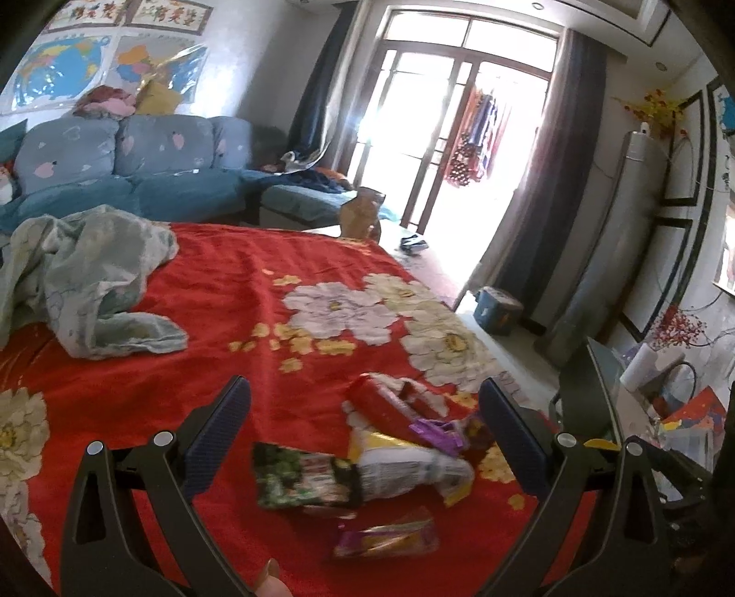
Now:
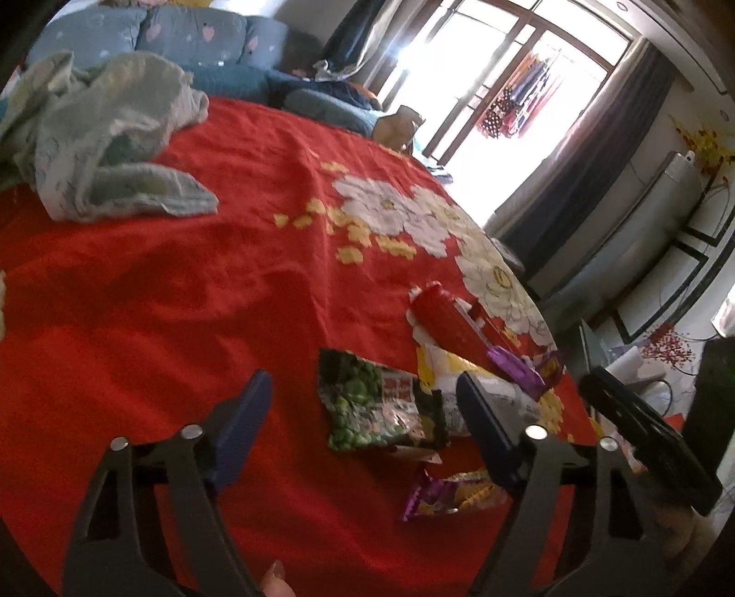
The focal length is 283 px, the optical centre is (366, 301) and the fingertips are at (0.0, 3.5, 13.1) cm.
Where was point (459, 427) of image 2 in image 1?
[377, 490]
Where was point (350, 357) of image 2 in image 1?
[274, 446]
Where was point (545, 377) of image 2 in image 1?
[473, 436]
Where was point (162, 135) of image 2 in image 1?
[139, 284]
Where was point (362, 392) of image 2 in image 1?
[287, 469]
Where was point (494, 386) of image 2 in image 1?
[408, 455]
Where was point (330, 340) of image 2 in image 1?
[266, 436]
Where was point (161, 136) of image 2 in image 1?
[138, 285]
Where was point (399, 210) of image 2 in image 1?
[346, 308]
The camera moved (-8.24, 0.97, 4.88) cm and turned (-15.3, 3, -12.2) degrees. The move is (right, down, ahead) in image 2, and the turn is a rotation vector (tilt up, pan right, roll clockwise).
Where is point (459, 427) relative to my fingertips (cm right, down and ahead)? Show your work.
In image 1: (377, 490)
Lens distortion: too large to triangulate
Depth by eye ≈ 15.3 cm
Right of the camera ≈ 5.7 cm
Down from the camera ≈ 7.7 cm
Offset = (right, down, depth) - fingertips = (5.7, 7.7, 15.3) - (0.0, 3.5, 13.1) = (5.7, 4.2, 2.2) cm
Between the fingers? no
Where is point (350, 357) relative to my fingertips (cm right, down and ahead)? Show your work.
In image 1: (274, 446)
Lens distortion: too large to triangulate
Depth by eye ≈ 14.1 cm
Right of the camera = (x - centre x) * depth / focal length = (350 - 366) * 14.1 / 283 = -0.8 cm
Down from the camera = (y - centre y) * depth / focal length = (357 - 301) * 14.1 / 283 = 2.8 cm
Offset = (right, down, depth) - fingertips = (-0.8, 2.8, 14.1) - (0.0, 3.5, 13.1) = (-0.8, -0.7, 1.0) cm
Between the fingers? maybe
